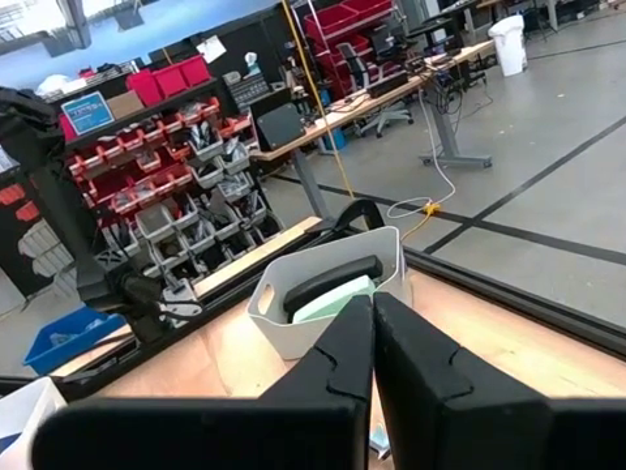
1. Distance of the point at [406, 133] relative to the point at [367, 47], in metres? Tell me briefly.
approx 1.36 m
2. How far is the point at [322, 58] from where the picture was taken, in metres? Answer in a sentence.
The point at [322, 58] sits about 5.02 m away.
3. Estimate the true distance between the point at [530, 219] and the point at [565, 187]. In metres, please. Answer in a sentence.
That's roughly 0.37 m.
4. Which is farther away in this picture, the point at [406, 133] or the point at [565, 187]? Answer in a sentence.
The point at [406, 133] is more distant.
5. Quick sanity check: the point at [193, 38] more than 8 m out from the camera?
No.
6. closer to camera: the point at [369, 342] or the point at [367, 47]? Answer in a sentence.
That's the point at [369, 342].
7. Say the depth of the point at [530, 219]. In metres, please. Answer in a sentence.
It's roughly 2.19 m from the lens.
